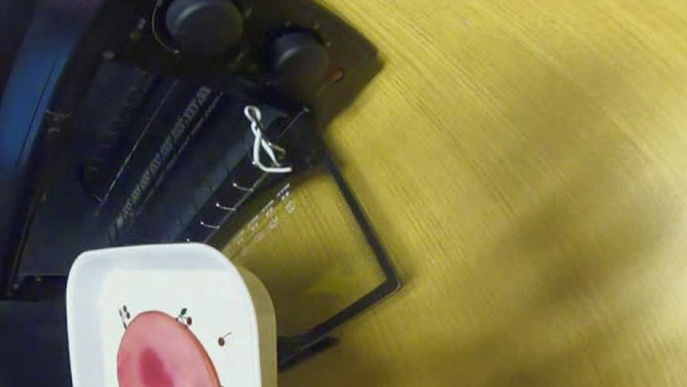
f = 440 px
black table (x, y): Not in frame.
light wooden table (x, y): x=604, y=134
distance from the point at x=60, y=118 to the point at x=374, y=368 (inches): 10.8
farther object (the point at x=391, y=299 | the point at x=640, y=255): point at x=391, y=299
